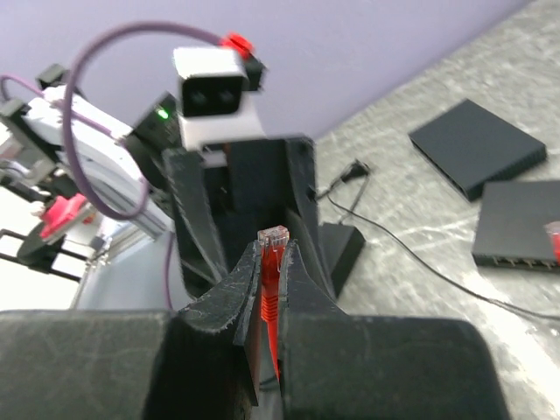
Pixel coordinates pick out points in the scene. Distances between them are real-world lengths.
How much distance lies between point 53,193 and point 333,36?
121.9 cm

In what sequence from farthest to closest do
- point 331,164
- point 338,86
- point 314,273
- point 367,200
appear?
point 338,86 → point 331,164 → point 367,200 → point 314,273

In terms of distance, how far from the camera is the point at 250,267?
111 mm

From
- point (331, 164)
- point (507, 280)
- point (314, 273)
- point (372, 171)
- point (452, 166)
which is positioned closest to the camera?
point (314, 273)

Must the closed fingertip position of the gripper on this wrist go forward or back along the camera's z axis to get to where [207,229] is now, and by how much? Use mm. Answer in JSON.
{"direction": "forward", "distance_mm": 59}

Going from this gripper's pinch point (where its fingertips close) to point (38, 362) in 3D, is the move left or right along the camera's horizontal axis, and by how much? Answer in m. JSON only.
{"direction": "left", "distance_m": 0.017}

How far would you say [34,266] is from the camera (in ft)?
5.485

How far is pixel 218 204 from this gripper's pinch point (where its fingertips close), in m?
0.110

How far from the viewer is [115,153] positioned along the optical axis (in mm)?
383

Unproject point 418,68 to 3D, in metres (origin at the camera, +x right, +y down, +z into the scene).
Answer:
(0.276, -0.292, 0.714)

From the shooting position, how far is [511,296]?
0.334 metres

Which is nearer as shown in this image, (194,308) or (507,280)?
(194,308)

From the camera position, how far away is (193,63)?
0.205 meters

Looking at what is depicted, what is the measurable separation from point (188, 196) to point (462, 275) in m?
0.311

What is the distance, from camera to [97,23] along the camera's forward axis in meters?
0.582

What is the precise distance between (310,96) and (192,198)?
56.4 cm

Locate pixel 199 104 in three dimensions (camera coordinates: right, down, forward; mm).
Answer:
(-57, -68, 224)

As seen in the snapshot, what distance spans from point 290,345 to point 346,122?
2.331ft

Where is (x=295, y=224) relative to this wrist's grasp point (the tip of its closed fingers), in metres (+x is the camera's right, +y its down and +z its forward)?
(0.011, -0.007, 0.090)

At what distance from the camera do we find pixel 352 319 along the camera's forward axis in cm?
3.3

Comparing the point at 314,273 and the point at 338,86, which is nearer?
the point at 314,273

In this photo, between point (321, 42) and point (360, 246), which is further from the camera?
point (321, 42)

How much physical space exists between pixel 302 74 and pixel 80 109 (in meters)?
0.428

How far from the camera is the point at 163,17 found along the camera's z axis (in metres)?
0.593

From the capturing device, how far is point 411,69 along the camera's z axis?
2.339 feet

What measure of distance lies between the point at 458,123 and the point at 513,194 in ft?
0.518

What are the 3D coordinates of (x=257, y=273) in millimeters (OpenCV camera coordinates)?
(-9, 20, 108)
